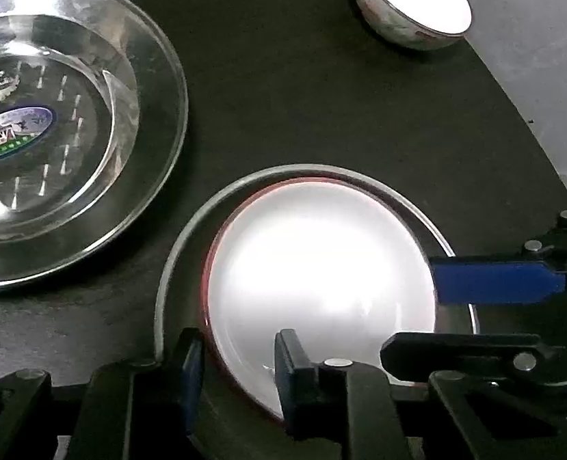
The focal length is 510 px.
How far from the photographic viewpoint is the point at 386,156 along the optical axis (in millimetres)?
281

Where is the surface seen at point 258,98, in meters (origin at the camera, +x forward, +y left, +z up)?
(0.266, 0.013, 0.070)

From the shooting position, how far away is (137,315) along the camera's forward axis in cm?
20.2

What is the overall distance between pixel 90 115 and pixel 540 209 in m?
0.283

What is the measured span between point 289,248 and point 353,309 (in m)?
0.035

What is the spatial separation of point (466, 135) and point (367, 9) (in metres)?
0.102

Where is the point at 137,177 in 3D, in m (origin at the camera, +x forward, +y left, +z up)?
(0.198, 0.058, 0.021)

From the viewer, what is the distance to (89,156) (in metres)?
0.208

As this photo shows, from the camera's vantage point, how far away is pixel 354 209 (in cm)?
18.8

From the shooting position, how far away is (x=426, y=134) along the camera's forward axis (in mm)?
301

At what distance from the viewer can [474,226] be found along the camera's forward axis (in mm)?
287

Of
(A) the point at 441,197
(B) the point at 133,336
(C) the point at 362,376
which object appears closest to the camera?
(C) the point at 362,376

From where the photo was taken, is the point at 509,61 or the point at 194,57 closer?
the point at 194,57

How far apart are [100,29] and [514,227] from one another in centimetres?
26.4

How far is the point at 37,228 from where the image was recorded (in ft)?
0.616

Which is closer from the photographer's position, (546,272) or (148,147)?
(546,272)

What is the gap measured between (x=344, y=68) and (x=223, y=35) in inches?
2.97

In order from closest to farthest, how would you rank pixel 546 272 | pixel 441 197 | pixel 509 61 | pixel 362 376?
pixel 362 376
pixel 546 272
pixel 441 197
pixel 509 61

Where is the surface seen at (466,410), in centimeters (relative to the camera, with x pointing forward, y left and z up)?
(8.1, -3.2, -3.1)

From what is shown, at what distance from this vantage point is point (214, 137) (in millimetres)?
247

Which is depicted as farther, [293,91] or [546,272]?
[293,91]

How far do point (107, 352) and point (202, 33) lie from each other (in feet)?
0.588

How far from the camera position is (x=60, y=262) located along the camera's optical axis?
17.1 centimetres
